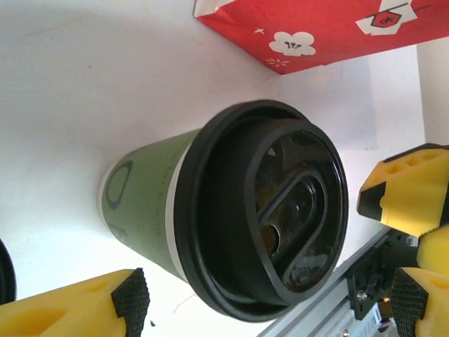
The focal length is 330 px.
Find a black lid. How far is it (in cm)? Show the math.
Position in the image: (260, 200)
Endpoints: (260, 101), (260, 320)
Size in the image = 320 − 101 = 219 px
Actual size ≈ 8.2 cm
Depth = focal length × actual size / size in the image = 330 × 8.2 / 219 = 12.4 cm
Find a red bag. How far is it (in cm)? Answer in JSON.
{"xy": [300, 15], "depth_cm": 21.9}
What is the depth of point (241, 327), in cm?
27.7
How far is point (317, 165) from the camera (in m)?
0.14
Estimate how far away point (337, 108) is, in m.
0.40
